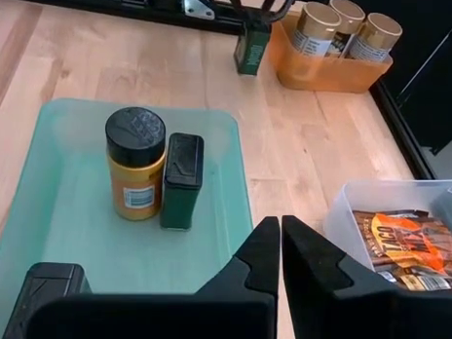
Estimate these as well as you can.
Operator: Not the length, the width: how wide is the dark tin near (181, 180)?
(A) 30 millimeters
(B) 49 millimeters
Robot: (A)
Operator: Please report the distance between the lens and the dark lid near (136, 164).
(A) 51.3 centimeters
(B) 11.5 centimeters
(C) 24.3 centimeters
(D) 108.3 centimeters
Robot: (C)
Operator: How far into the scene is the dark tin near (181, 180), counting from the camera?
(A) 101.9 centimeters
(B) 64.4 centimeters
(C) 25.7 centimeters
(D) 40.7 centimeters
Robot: (C)
